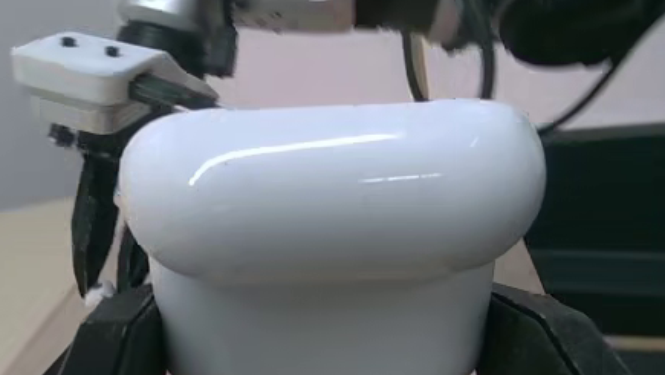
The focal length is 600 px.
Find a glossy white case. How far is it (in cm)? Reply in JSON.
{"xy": [323, 242], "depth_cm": 7.3}
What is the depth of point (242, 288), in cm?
8.3
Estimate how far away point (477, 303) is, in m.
0.09
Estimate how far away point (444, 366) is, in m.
0.09
